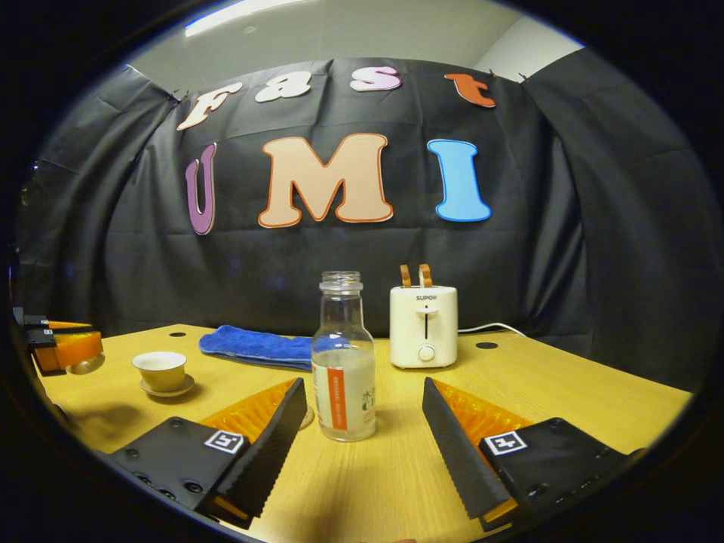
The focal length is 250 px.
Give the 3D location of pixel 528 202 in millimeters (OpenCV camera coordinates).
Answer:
(521, -252, 593)

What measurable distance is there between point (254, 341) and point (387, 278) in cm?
37.9

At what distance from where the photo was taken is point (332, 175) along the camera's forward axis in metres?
0.61

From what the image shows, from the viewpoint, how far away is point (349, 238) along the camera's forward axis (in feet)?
2.04

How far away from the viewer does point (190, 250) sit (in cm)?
63.8

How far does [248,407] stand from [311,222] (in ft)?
1.90

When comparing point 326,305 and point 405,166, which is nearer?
point 326,305

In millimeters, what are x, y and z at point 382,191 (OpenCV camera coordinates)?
(55, -247, 617)

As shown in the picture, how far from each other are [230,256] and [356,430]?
0.63 metres

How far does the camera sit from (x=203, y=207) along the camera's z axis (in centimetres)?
60.8

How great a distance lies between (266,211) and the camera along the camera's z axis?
616 mm

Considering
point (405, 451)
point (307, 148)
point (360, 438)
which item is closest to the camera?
point (405, 451)

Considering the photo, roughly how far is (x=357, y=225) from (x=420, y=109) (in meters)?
0.53

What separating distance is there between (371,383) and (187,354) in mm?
469

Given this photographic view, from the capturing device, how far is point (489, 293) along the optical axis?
61.7 centimetres

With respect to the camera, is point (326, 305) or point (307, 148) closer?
point (326, 305)

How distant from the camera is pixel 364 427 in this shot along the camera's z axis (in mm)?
201

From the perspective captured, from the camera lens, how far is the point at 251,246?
0.63 m

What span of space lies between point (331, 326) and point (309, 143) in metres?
0.65

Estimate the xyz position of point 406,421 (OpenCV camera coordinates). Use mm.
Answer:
(52, 207, 233)

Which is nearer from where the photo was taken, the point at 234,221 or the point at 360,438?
the point at 360,438

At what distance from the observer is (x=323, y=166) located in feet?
2.02

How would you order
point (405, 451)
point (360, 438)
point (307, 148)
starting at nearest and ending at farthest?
1. point (405, 451)
2. point (360, 438)
3. point (307, 148)
